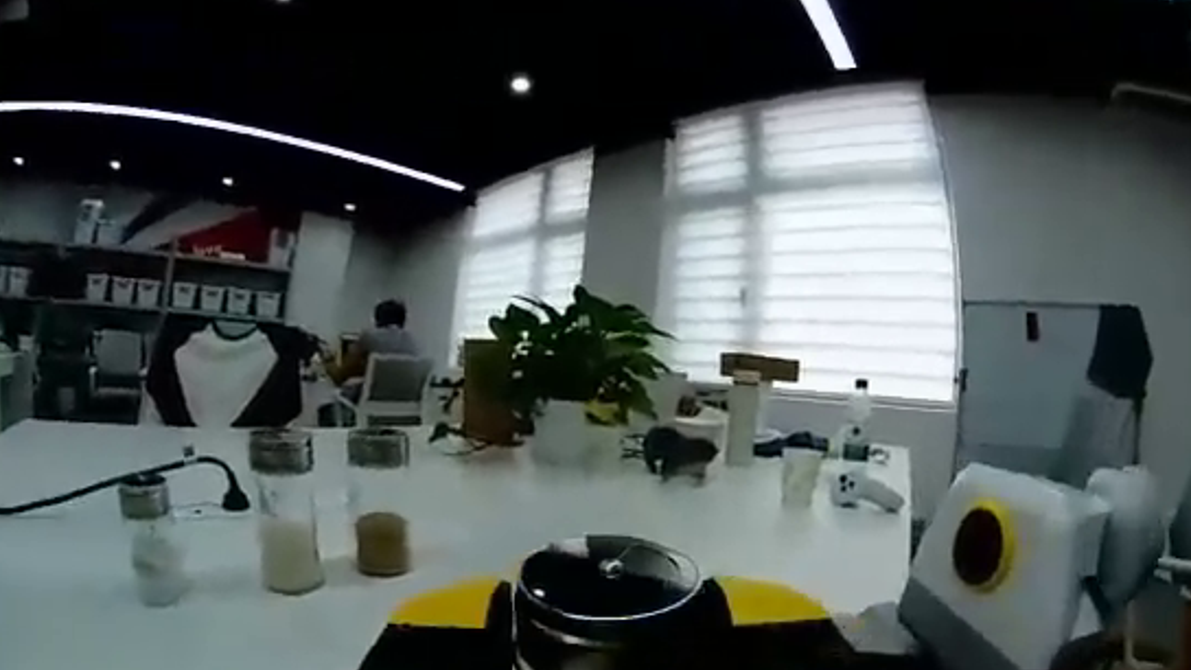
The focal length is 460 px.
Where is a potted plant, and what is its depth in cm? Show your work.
Pixel: (585, 362)
Edges: (509, 391), (653, 355)
Size in pixels = √((653 − 509)² + (391 − 355)²) = 148 px
True size ≈ 30.3 cm
Depth = focal length × true size ÷ size in pixels = 460 × 30.3 ÷ 148 = 94.2 cm
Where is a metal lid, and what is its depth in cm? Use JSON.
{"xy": [590, 579], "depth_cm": 9.9}
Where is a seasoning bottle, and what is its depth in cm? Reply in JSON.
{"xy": [279, 454], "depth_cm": 26.2}
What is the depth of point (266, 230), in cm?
365.4
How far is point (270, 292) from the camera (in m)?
3.725
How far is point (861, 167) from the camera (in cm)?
194.7
